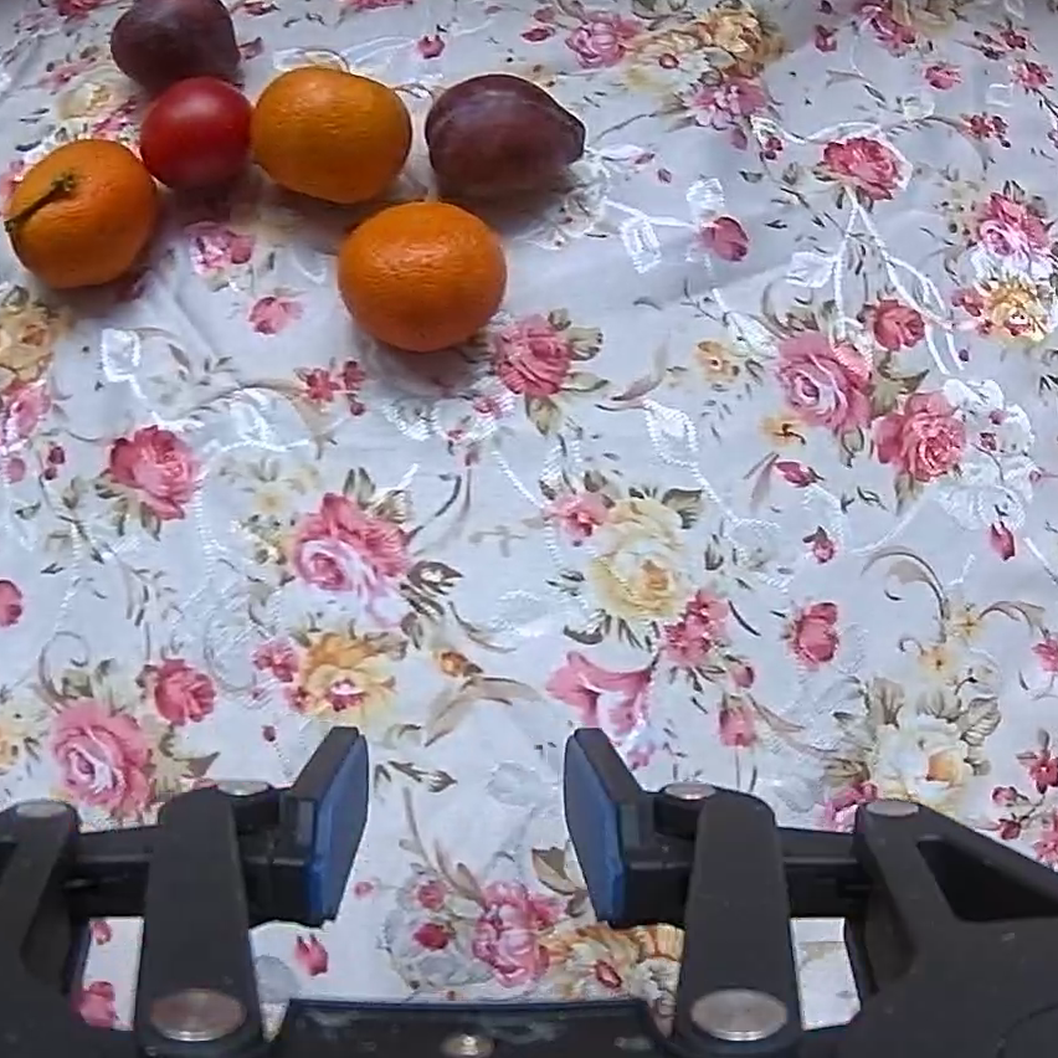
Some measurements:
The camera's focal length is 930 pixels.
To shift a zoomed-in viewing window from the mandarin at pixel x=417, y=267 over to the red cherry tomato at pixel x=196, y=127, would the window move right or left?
left

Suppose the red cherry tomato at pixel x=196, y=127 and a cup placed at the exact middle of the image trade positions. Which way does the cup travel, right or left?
left

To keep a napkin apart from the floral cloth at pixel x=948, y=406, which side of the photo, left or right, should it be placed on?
left

